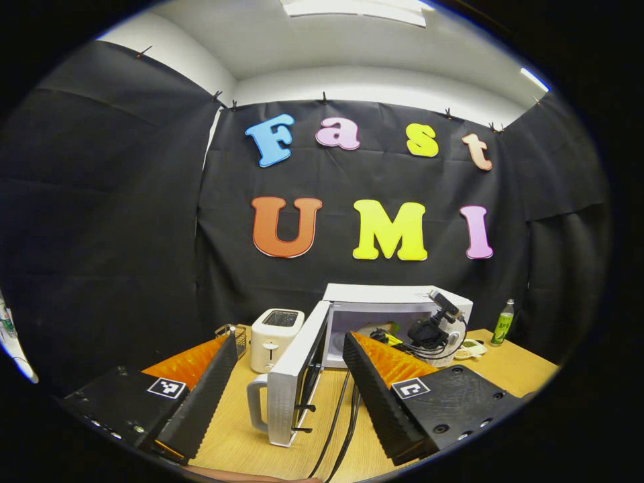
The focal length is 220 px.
Question: Looking at this photo, what's the depth of pixel (202, 253)? I need it in cm.
Answer: 83.9 cm

Question: Distance of pixel (195, 212) from the lens? I need it in cm.
Answer: 81.9 cm

Question: From where this photo was taken, how far away is pixel (406, 190)? I need it in cm.
Answer: 92.3 cm

Question: What's the depth of pixel (186, 309) in this frame? I need it in cm.
Answer: 74.2 cm

